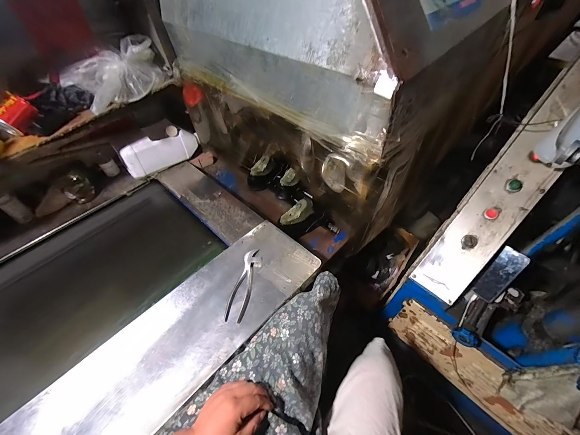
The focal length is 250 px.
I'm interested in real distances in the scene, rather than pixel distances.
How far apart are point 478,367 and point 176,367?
0.84 metres

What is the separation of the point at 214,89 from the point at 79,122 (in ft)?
1.23

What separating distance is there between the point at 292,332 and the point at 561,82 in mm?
915

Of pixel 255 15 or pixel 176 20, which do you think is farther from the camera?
pixel 176 20

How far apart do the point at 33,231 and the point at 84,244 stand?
14.7 cm

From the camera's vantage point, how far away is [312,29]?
434 millimetres

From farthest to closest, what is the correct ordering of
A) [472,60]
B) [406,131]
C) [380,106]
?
[472,60], [406,131], [380,106]

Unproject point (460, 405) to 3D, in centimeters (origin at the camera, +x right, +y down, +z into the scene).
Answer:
(67.9, 75.0, 100.1)

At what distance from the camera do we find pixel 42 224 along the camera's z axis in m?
0.79

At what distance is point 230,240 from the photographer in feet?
2.36

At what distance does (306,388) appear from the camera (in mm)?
494

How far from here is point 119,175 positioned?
1.00 metres

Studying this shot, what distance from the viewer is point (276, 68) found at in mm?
526

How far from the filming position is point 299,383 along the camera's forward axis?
0.48 m

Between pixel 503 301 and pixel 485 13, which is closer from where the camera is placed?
pixel 485 13

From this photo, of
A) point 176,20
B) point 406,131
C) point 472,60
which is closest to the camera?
point 406,131

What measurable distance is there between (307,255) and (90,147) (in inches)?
33.94

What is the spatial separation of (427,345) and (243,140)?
998 mm

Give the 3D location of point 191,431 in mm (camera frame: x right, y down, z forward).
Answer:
(-149, 326, 383)

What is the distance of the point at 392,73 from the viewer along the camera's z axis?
376 millimetres

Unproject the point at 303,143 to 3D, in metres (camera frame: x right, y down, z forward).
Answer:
(0.036, -0.197, 0.669)

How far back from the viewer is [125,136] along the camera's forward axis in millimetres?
974

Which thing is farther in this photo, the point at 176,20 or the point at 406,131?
the point at 176,20
